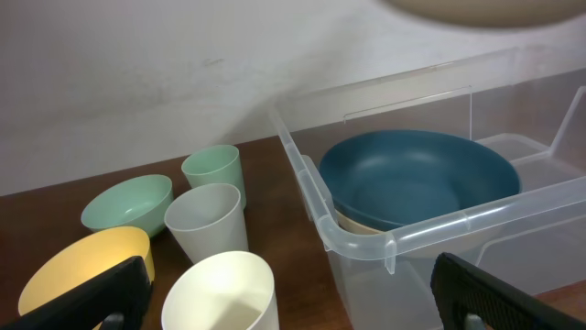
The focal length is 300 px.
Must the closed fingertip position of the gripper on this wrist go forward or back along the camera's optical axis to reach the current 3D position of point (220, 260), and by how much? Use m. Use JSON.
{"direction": "forward", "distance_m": 0.147}

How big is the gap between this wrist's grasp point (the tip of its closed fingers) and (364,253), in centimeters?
7.3

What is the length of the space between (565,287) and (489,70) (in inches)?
11.36

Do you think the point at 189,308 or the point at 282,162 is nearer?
the point at 189,308

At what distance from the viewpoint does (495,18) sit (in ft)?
1.968

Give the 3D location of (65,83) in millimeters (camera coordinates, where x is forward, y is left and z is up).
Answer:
(528, 411, 147)

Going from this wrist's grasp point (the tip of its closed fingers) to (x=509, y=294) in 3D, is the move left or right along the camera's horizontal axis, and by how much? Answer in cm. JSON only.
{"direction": "right", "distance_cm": 4.9}

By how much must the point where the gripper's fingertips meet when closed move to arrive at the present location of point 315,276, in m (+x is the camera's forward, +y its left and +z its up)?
(0.211, -0.023, -0.080)

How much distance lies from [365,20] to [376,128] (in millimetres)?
266

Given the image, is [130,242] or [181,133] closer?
[130,242]

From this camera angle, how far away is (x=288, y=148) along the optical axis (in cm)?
27.2

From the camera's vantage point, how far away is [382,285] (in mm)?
190

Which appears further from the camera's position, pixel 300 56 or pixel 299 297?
pixel 300 56

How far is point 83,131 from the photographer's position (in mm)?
568

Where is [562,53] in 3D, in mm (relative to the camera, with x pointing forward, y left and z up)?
(378, -344, 144)

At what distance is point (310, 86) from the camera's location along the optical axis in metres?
0.603

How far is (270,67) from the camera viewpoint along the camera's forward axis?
57.3 centimetres

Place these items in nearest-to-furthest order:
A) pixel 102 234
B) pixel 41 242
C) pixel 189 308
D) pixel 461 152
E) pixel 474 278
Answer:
1. pixel 474 278
2. pixel 189 308
3. pixel 102 234
4. pixel 461 152
5. pixel 41 242

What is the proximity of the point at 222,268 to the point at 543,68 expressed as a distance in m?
0.484

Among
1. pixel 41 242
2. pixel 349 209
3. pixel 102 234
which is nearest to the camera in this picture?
pixel 349 209

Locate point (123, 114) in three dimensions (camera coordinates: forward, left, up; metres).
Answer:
(0.566, 0.328, 0.099)

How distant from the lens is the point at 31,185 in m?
0.596

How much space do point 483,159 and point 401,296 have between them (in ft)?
0.749

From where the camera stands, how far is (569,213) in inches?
7.29

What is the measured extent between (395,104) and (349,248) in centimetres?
30.1

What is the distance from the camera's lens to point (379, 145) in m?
0.406

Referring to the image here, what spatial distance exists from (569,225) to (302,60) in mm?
483
